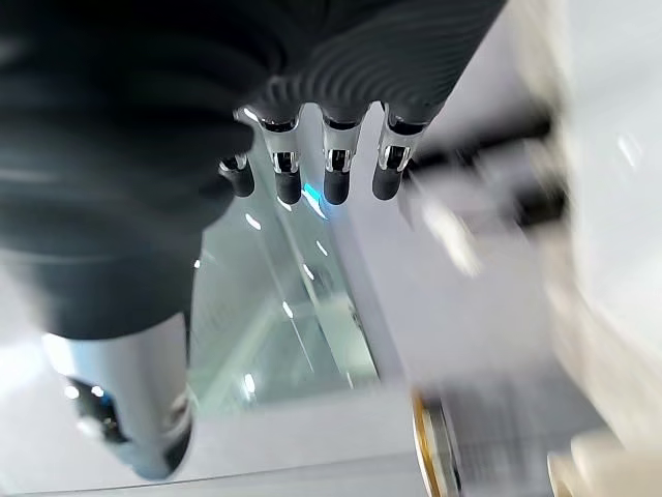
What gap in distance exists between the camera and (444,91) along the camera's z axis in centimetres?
8.5

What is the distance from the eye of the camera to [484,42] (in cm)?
45.2

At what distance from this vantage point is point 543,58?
0.427 m

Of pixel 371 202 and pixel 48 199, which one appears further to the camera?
pixel 371 202

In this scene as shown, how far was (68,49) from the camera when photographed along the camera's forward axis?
0.129 feet

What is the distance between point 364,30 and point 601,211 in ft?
1.399

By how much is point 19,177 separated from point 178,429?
0.235 feet

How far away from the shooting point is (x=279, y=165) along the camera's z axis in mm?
173

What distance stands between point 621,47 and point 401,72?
377mm

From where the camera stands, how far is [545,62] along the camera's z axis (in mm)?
427

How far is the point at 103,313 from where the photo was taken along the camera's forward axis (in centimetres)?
5.8

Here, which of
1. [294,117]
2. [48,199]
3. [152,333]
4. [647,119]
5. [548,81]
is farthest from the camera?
[548,81]

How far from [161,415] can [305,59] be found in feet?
0.291

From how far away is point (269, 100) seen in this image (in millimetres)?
91

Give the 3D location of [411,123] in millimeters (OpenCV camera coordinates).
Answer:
(36, -52, 120)

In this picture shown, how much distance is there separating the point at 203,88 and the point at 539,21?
0.559 m

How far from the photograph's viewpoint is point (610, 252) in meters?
0.356

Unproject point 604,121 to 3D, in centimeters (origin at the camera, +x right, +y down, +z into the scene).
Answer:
(30.0, -14.6, 32.9)

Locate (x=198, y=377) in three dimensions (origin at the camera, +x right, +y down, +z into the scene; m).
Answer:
(-0.282, 0.278, 0.802)

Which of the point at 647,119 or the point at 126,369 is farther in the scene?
the point at 647,119

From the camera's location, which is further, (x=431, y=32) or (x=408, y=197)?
(x=408, y=197)

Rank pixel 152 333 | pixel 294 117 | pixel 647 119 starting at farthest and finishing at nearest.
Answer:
pixel 647 119 > pixel 294 117 > pixel 152 333
